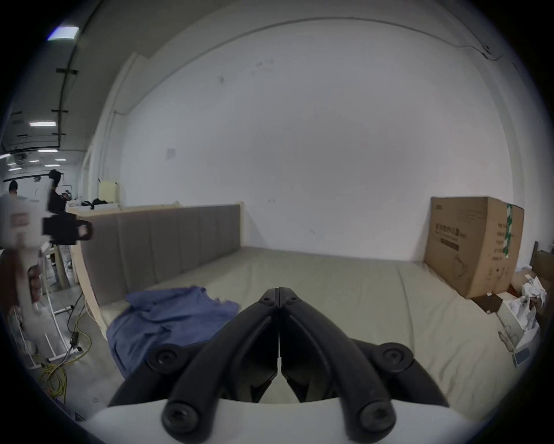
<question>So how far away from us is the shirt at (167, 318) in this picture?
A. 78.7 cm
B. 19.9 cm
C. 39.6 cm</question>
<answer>C. 39.6 cm</answer>
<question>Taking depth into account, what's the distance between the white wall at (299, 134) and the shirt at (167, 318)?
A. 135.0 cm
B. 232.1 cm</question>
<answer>A. 135.0 cm</answer>
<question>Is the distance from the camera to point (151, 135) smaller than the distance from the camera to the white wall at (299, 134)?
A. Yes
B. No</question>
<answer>B. No</answer>
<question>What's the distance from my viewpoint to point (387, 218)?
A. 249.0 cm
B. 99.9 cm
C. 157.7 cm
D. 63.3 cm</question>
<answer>B. 99.9 cm</answer>
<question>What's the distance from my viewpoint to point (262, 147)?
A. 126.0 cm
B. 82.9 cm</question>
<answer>A. 126.0 cm</answer>
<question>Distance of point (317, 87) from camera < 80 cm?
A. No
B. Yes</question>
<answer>A. No</answer>
